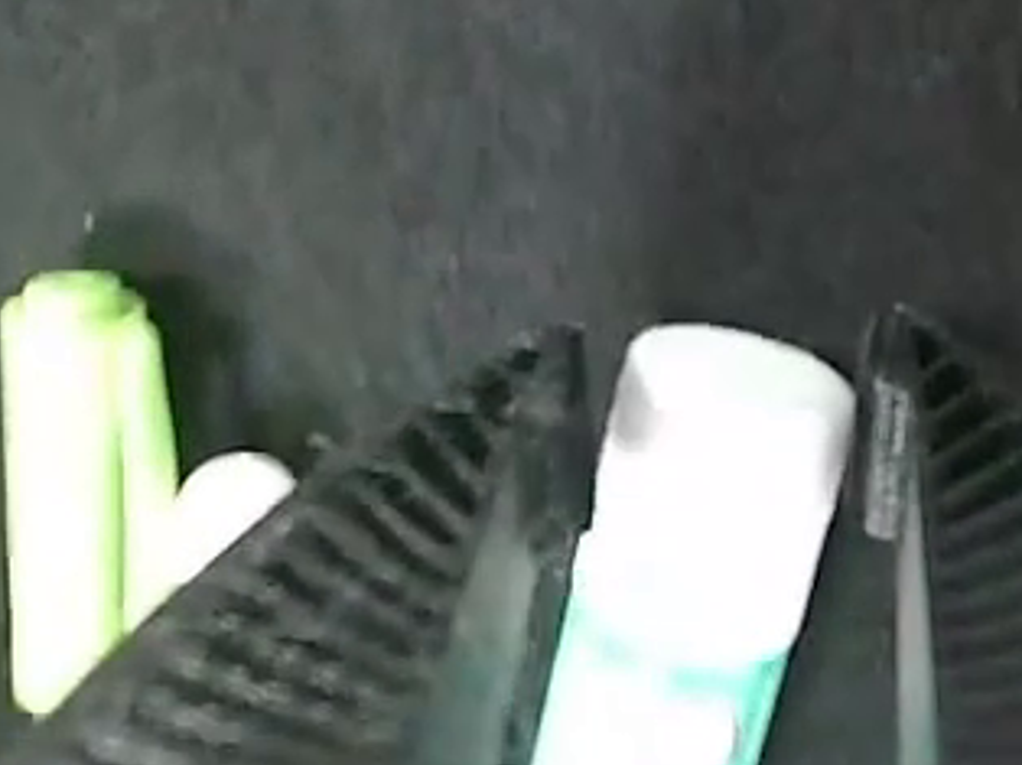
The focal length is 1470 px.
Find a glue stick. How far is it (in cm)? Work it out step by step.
Position in the image: (727, 421)
Edge pixels: (562, 639), (777, 692)
Apparent size = sqrt((777 - 562)**2 + (692 - 639)**2) = 221 px
True size ~ 1.9 cm
Depth = focal length * true size / apparent size = 1470 * 1.9 / 221 = 12.6 cm
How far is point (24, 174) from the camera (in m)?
0.141
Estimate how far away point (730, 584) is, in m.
0.122
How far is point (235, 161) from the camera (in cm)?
13.8
